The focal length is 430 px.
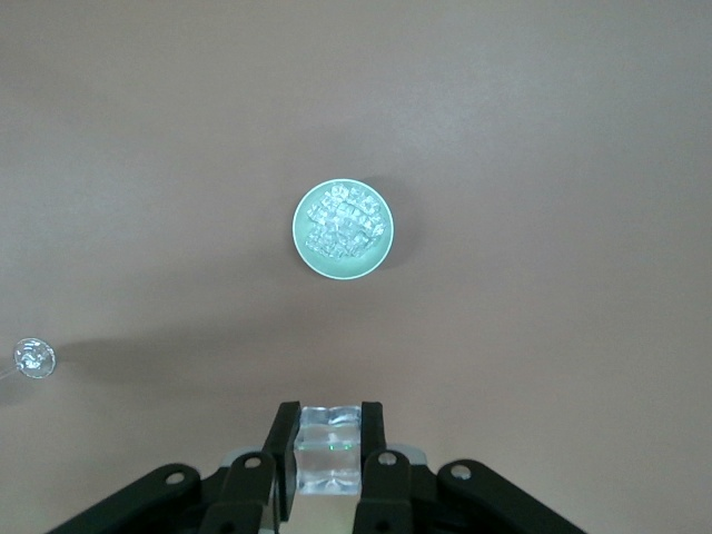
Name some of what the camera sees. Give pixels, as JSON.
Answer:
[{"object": "clear ice cube", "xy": [326, 454]}]

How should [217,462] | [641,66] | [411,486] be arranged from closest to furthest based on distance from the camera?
[411,486], [641,66], [217,462]

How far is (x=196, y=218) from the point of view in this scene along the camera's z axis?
0.64 metres

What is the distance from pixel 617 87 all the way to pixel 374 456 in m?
0.63

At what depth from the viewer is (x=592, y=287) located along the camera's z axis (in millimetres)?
620

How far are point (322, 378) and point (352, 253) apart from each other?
0.703 ft

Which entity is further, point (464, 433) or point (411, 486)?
point (464, 433)

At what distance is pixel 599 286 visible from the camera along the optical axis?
619mm

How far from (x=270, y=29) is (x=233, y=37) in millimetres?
53

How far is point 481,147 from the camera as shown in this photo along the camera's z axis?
1.931 feet

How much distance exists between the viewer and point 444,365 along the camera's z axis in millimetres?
661

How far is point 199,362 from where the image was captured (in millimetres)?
687

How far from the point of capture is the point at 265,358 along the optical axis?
67.8cm

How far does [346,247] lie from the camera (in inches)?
23.88

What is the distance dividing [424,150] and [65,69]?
1.709ft

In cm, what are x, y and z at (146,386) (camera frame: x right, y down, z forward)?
(-34.9, 19.4, 70.3)

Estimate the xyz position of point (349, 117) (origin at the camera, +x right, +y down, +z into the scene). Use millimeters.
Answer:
(-12, -208, 592)

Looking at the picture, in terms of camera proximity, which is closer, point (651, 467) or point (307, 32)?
point (307, 32)
